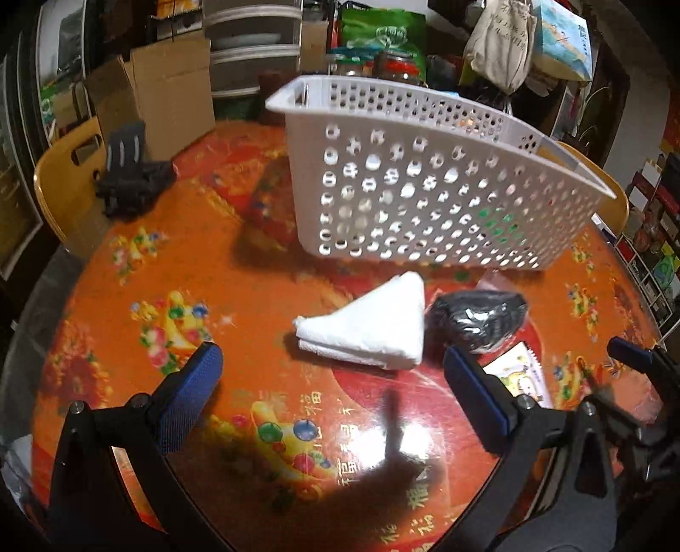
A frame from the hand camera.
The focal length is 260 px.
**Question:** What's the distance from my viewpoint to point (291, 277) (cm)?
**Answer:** approximately 20.0 centimeters

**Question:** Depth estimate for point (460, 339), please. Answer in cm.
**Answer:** approximately 13.6 centimeters

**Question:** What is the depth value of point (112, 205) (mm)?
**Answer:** approximately 224 millimeters

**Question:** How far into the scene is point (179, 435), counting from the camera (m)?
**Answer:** approximately 0.063 meters

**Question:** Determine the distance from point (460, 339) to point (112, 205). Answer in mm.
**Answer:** approximately 371 millimeters

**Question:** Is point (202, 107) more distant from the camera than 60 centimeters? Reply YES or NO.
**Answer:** NO

